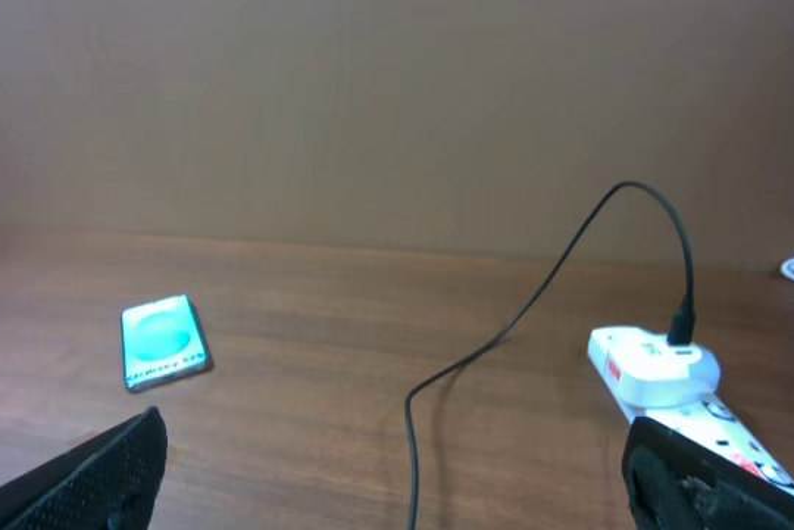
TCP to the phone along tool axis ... 0.283 m
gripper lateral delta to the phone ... 0.208 m to the left
